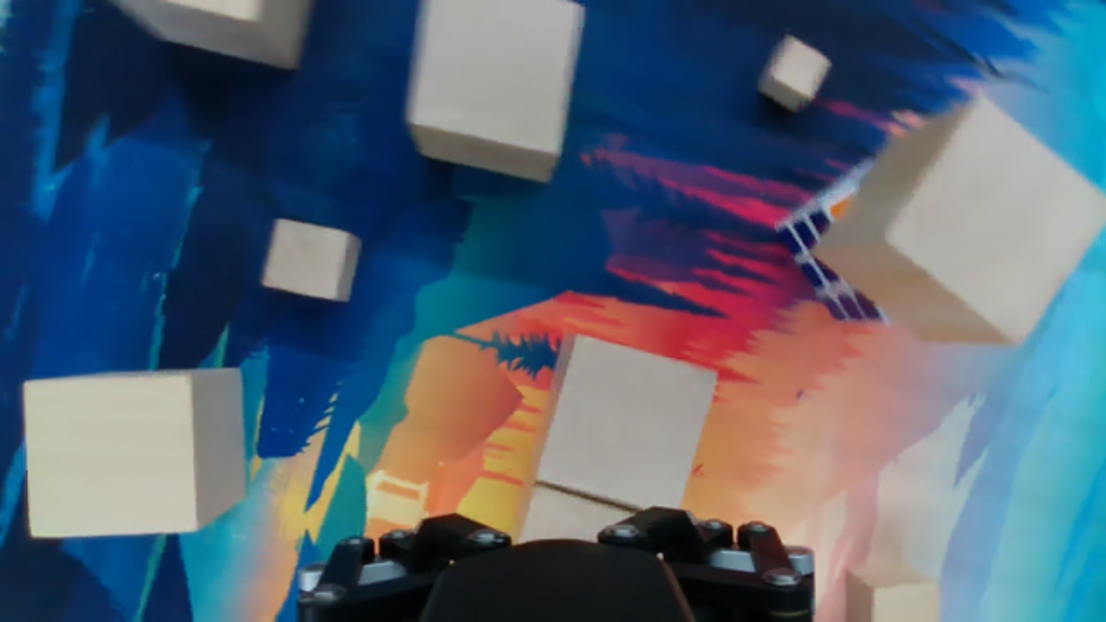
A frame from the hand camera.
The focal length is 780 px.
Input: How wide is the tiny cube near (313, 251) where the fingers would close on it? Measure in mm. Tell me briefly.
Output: Side to side, the width of the tiny cube near (313, 251) is about 36 mm.
